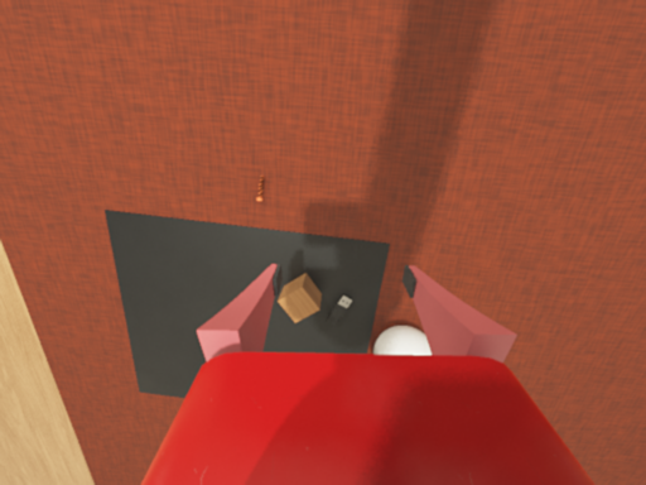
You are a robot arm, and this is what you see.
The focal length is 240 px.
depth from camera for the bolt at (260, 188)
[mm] 234 millimeters
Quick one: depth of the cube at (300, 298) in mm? 240 millimeters
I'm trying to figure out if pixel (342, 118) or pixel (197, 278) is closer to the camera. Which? Pixel (342, 118)
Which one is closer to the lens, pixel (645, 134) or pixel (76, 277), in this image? Pixel (645, 134)
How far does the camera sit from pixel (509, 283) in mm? 257 millimeters
